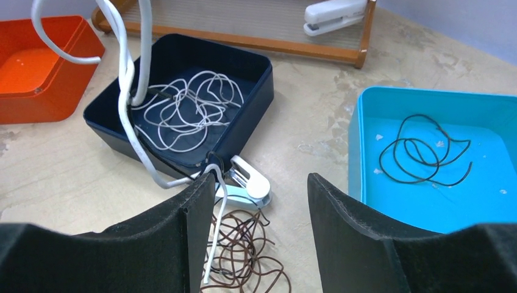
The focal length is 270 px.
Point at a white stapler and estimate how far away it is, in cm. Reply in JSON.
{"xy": [248, 196], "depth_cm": 28.1}
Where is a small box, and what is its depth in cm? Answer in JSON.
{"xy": [36, 67], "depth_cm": 46.8}
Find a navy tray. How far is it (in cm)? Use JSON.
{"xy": [185, 55], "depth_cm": 42.2}
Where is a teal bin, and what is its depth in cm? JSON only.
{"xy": [438, 207], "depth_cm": 28.1}
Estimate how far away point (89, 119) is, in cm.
32.2
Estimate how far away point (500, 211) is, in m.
0.274
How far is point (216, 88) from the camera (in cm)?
40.0
